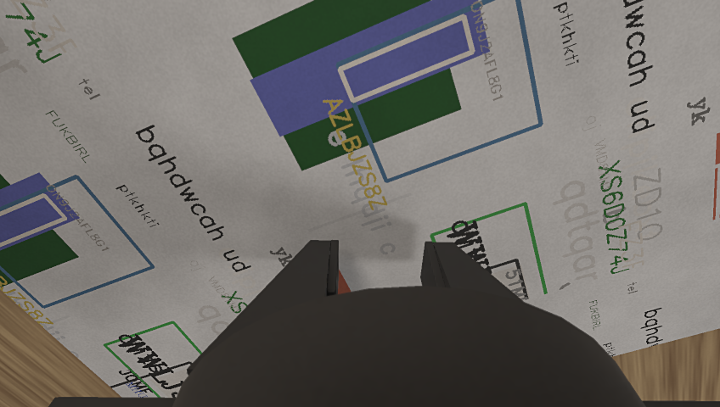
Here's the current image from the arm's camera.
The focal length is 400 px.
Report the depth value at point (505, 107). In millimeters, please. 113
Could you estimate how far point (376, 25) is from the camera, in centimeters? 10.1
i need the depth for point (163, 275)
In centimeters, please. 13.9
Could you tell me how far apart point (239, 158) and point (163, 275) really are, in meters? 0.054
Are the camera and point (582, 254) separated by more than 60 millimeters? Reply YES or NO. YES.
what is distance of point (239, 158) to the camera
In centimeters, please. 11.8
